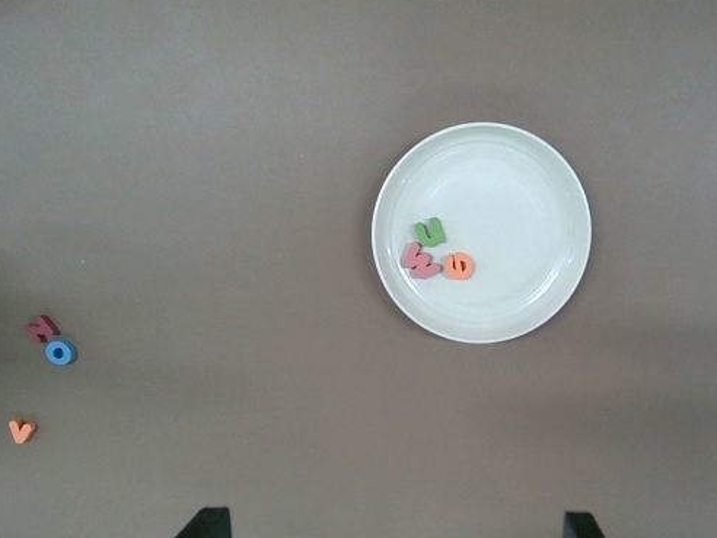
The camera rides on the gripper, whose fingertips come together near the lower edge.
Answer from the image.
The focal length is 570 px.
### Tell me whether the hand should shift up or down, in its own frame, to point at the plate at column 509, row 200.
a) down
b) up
b)

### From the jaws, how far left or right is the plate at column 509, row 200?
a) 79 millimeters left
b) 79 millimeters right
b)

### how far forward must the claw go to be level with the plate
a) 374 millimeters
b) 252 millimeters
a)

